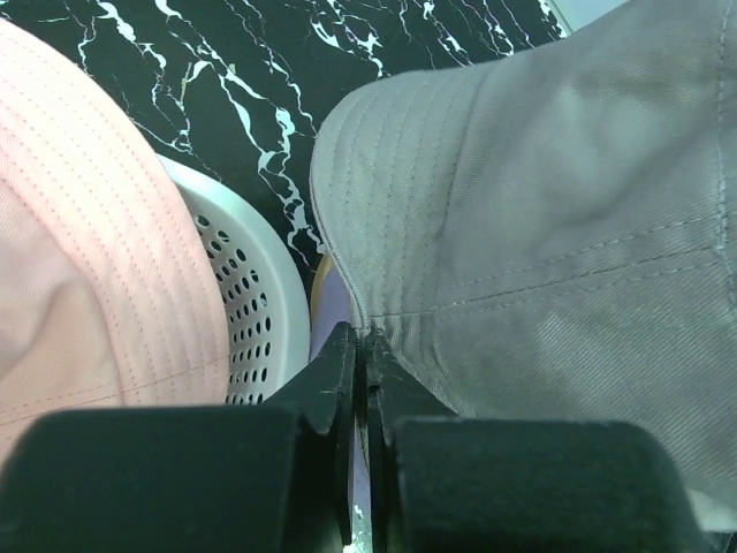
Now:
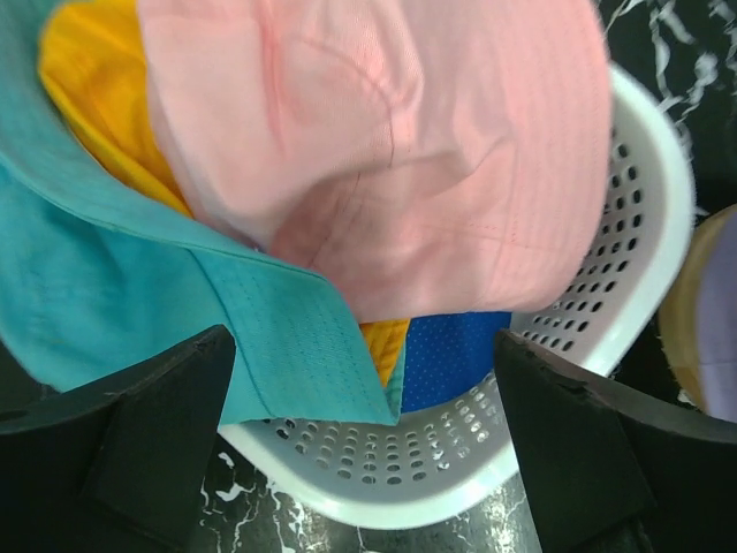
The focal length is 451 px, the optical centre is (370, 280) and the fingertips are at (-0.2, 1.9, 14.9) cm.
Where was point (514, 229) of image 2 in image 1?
[131, 372]
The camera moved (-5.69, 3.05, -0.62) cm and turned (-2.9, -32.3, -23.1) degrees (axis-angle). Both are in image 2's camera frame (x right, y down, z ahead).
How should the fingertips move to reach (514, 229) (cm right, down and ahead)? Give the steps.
In image 1: (131, 372)
Lens distortion: small
Without the rotation = (131, 372) rotated by (2.9, 32.3, 23.1) degrees = (389, 298)
Shift in x = 389 - 514 = -125 px
Pixels from centre = 389 - 370 = 19 px
Depth = (focal length × move right - pixels from centre × move ahead) / shift = (451 × (-5.69) - 19 × (-0.62)) / (-125) = (-2566.19 - (-11.78)) / (-125) = -2554.41 / (-125) = 20.4 cm
Right of the camera = (x - centre x) × depth / focal length = (514 - 370) × 20.4 / 451 = 6.5 cm
Down from the camera = (y - centre y) × depth / focal length = (229 - 280) × 20.4 / 451 = -2.3 cm
Offset = (right, down, depth) - fingertips = (6.5, -2.3, 20.4) - (-0.2, 1.9, 14.9) = (6.7, -4.2, 5.5) cm
Would the fingertips close on that exact spot? no
